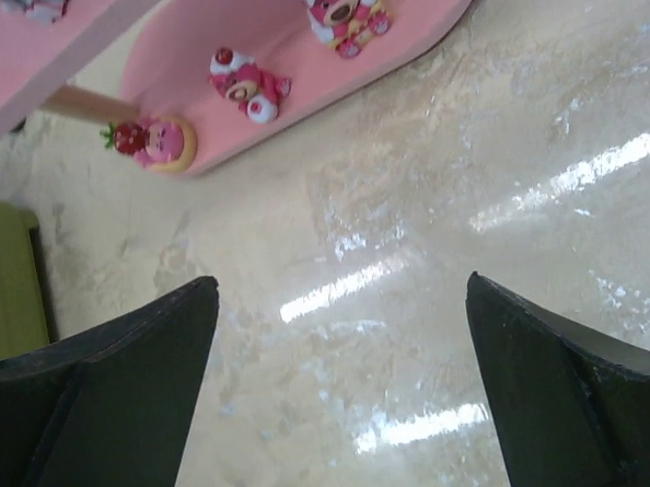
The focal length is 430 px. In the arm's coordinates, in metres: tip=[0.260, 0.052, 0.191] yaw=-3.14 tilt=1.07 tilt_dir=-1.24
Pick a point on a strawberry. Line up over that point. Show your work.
Strawberry: pixel (129, 137)
Going straight down, the gripper lands at: (471, 279)
Offset right in the image: about -0.270 m
Offset up in the image: about 0.121 m
Image right, in the arm's axes = (cos(yaw), sin(yaw)) = (cos(-3.14), sin(-3.14)) = (-1.000, -0.002)
Image up, in the arm's axes = (-sin(yaw), cos(yaw)) = (0.002, -1.000)
Move = offset right * image right + offset up * image up = -0.270 * (-1.000, -0.002) + 0.121 * (0.002, -1.000) = (0.270, -0.120) m
New position = tip + move = (0.260, 0.052) + (0.270, -0.120) = (0.530, -0.068) m
Distance to move = sqrt(0.270^2 + (-0.120)^2) = 0.295 m
Lined up to begin with (within 0.02 m)? 0.295 >= 0.02, so no
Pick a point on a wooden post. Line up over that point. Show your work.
Wooden post: pixel (76, 103)
Going straight down, the gripper lands at: (471, 279)
Offset right in the image: about -0.329 m
Offset up in the image: about 0.159 m
Image right, in the arm's axes = (cos(yaw), sin(yaw)) = (cos(-3.14), sin(-3.14)) = (-1.000, -0.002)
Image up, in the arm's axes = (-sin(yaw), cos(yaw)) = (0.002, -1.000)
Move = offset right * image right + offset up * image up = -0.329 * (-1.000, -0.002) + 0.159 * (0.002, -1.000) = (0.329, -0.158) m
New position = tip + move = (0.260, 0.052) + (0.329, -0.158) = (0.589, -0.106) m
Distance to move = sqrt(0.329^2 + (-0.158)^2) = 0.365 m
Lined up to begin with (within 0.02 m)? 0.365 >= 0.02, so no
